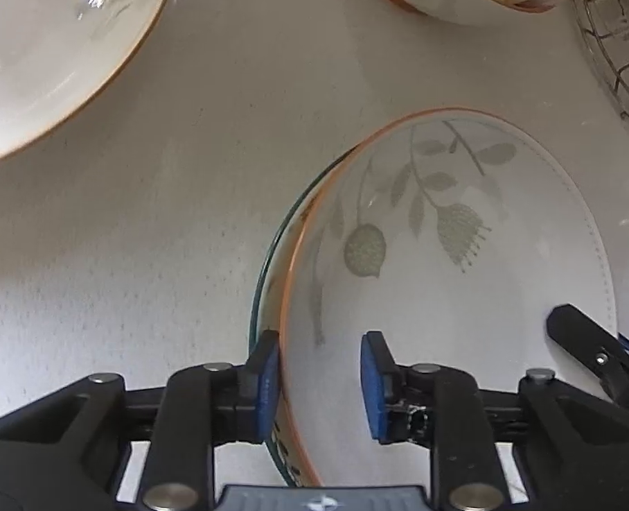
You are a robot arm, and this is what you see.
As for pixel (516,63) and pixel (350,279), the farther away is pixel (516,63).
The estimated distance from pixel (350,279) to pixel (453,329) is 5.8 centimetres.
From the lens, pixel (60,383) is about 16.5 centimetres away.
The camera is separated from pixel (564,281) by 22.7 centimetres.
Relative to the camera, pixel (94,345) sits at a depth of 17.5 centimetres.
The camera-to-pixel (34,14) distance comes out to 17.2 centimetres.
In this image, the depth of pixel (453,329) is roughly 21.8 centimetres.
